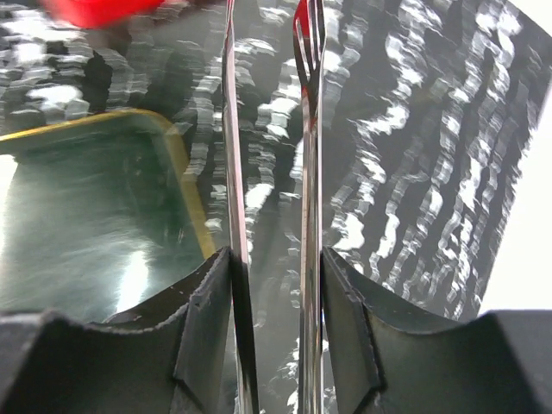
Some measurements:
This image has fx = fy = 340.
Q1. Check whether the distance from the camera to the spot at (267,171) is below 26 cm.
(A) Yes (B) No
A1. B

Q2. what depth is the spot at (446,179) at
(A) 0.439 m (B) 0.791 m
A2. A

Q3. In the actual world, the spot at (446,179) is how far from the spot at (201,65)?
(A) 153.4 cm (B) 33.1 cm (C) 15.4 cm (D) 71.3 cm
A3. B

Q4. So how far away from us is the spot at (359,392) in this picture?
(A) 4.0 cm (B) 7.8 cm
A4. B

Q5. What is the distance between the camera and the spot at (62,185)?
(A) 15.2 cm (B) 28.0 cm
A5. B

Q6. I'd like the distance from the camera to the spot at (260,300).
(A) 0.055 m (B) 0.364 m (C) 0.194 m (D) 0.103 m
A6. B

